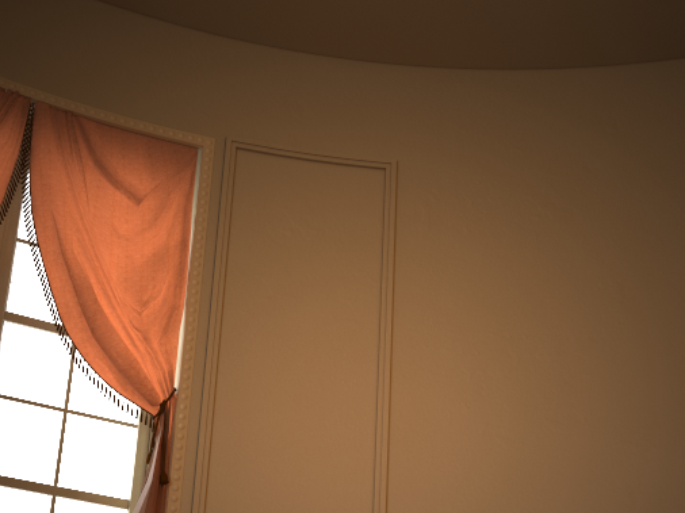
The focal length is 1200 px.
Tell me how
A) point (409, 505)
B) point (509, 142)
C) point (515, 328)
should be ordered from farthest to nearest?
point (509, 142), point (515, 328), point (409, 505)

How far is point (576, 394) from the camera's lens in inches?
177

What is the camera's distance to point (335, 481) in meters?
4.33

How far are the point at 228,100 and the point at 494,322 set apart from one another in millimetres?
1411

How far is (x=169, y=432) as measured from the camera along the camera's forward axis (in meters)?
4.31

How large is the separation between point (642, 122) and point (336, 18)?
51.7 inches

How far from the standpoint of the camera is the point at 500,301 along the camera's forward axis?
4711mm

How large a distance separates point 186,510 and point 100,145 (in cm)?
146

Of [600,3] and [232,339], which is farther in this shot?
[600,3]

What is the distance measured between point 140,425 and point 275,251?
0.86 meters

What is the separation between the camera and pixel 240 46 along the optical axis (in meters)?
5.13

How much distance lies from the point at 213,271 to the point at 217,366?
389 mm

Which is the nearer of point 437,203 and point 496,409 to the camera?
point 496,409

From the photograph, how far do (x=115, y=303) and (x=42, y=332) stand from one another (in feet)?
0.99

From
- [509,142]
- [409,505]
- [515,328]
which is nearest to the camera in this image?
[409,505]

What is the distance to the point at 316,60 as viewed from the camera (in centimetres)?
519

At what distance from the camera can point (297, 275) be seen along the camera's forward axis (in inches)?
185

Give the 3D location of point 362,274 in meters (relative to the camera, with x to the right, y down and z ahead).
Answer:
(0.08, 0.07, 4.74)

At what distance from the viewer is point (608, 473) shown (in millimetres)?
4330

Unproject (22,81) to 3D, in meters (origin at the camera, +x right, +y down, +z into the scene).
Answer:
(-1.20, -0.65, 4.64)

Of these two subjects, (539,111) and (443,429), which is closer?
(443,429)

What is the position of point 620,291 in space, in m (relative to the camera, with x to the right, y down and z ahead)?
(1.08, 0.14, 4.67)

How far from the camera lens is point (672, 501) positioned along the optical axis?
13.9ft
